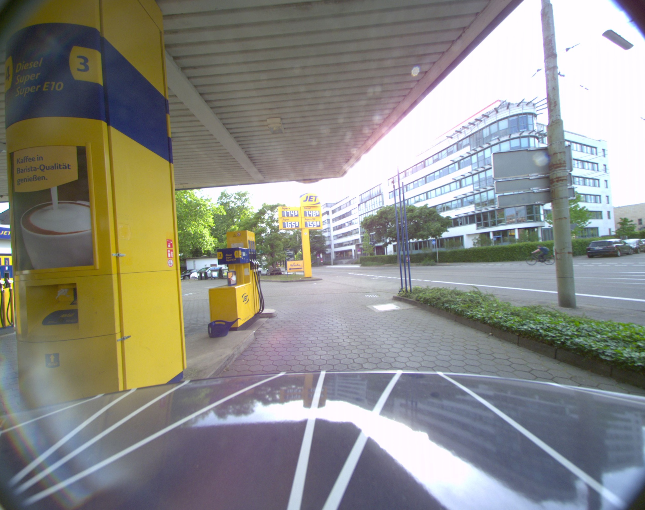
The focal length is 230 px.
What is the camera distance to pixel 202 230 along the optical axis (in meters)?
36.4

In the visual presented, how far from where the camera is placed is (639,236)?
32842mm

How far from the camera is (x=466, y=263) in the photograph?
27156 millimetres

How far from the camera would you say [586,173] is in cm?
4220

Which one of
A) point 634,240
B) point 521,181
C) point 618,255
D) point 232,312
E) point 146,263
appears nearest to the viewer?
point 146,263

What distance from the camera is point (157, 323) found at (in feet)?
7.97

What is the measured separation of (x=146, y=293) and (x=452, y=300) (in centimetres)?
667

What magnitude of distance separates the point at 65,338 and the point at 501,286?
46.1 ft

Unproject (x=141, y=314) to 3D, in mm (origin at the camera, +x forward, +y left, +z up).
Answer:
(2231, 1794, -564)

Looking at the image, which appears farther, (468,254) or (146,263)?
(468,254)

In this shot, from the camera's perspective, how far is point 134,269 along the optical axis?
2.19 m

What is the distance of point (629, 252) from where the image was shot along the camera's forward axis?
21668 mm

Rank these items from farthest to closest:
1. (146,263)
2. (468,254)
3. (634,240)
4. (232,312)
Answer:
(634,240) > (468,254) > (232,312) > (146,263)

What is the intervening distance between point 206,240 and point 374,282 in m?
29.8

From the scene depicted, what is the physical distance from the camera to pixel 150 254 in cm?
242

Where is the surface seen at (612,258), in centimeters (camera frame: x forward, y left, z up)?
(1980, -2526, -11)

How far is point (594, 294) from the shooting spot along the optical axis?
804 centimetres

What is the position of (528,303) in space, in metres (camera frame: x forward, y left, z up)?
(7.36, -6.65, -1.51)

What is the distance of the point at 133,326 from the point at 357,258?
194 feet

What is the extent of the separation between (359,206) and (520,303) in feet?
198

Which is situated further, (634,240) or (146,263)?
(634,240)

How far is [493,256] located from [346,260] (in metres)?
42.9

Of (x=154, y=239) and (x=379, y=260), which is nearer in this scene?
(x=154, y=239)
